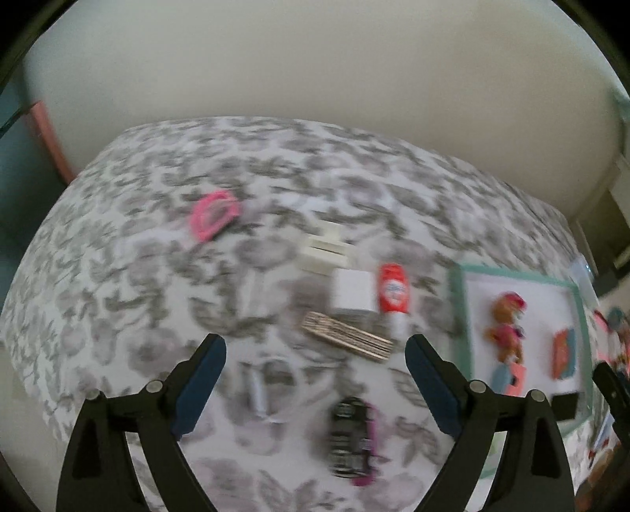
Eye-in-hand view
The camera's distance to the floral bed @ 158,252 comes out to 10.2 in.
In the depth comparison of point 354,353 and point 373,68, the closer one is point 354,353.
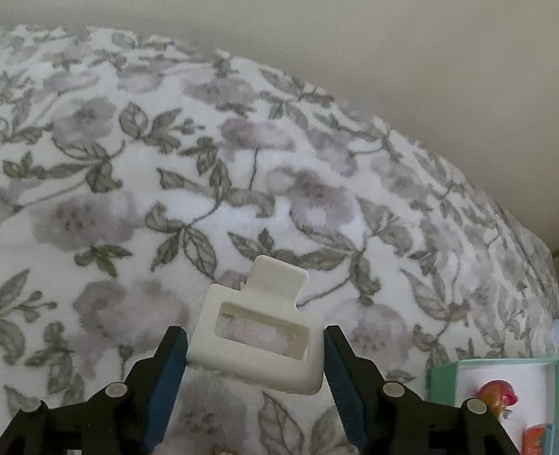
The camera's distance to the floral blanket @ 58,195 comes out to 6.6 in.
